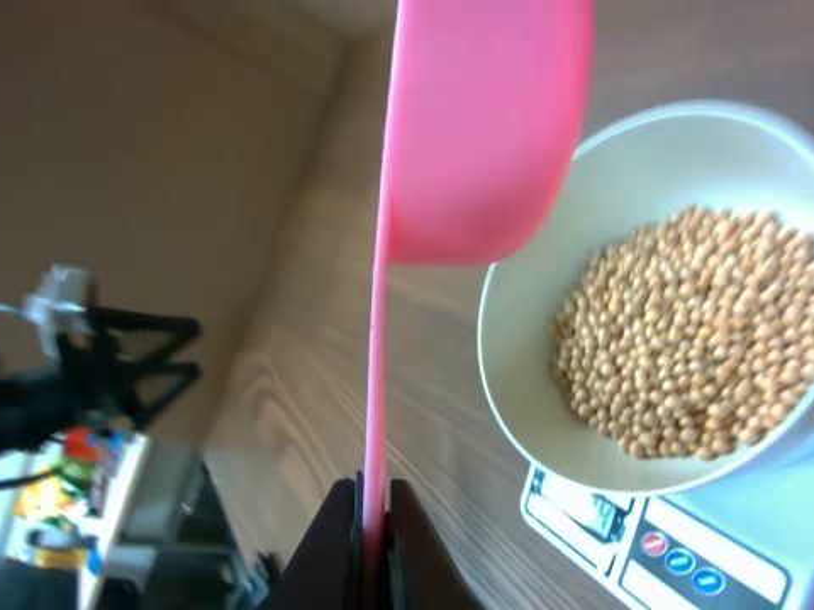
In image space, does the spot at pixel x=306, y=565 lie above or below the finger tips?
below
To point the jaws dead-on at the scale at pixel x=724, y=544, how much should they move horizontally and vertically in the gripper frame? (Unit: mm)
right 158 millimetres / down 130 millimetres
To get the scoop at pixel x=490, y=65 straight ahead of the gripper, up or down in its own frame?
up
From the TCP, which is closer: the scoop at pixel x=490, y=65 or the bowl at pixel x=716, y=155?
the scoop
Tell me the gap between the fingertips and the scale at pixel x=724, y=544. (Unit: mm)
231 millimetres
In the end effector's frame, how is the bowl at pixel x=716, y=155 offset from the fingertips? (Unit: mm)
right 147 millimetres / up 32 millimetres / forward 171 millimetres
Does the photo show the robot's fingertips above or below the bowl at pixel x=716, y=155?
below
